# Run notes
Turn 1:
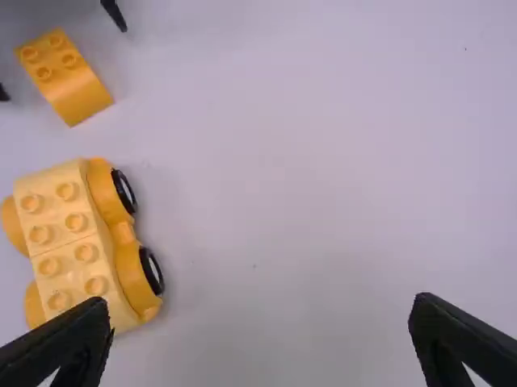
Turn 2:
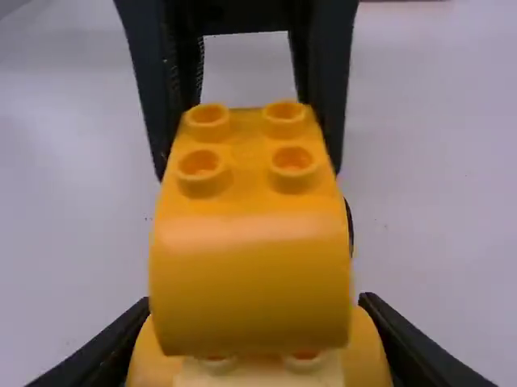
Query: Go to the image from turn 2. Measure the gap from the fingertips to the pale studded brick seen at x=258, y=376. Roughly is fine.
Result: 4 cm.
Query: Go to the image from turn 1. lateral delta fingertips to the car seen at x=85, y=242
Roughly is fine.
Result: 8 cm to the left to line up with the car seen at x=85, y=242.
